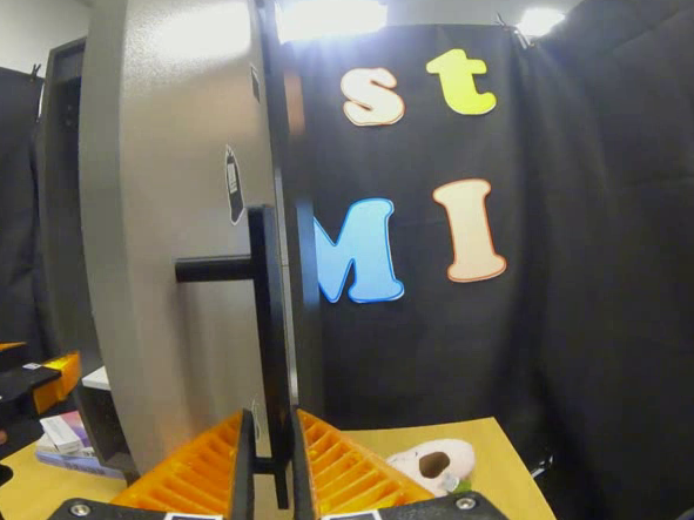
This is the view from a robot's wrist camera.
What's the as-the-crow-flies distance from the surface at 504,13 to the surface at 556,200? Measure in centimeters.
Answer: 99.1
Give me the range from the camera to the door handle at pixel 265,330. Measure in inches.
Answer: 5.0
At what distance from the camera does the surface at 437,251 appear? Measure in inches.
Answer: 38.8
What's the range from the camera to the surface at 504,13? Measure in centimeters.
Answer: 114.3
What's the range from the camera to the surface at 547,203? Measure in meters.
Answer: 0.939
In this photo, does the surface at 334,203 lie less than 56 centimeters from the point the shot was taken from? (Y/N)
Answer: N
